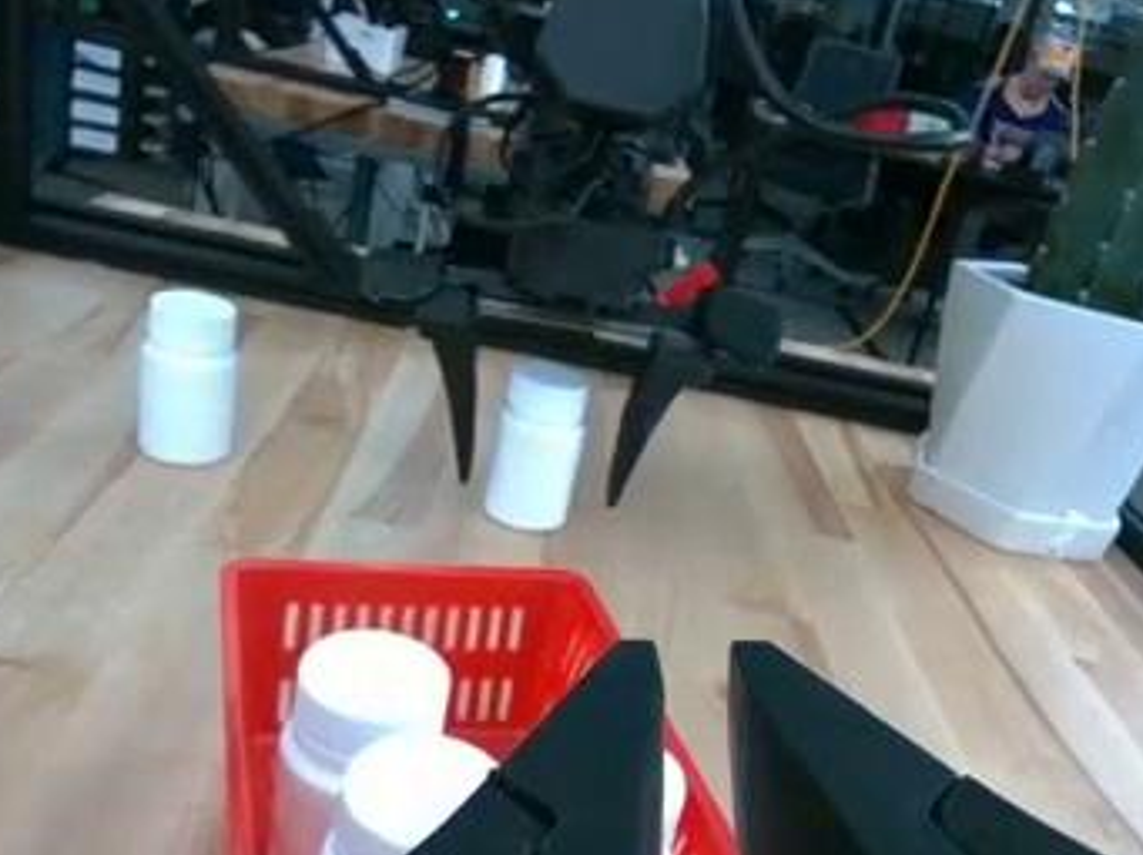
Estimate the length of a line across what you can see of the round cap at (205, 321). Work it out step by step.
Physical size: about 3.7 cm
Opposite edges: (149, 321), (236, 321)
Apparent size = 236 - 149 = 87 px
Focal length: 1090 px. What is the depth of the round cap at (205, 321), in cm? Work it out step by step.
Depth = focal length * physical size / apparent size = 1090 * 3.7 / 87 = 46.4 cm
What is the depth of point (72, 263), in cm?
71.3
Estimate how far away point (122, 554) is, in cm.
42.0
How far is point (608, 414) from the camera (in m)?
0.680
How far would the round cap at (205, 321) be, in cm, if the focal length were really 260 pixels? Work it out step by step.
Depth = focal length * physical size / apparent size = 260 * 3.7 / 87 = 11.1 cm
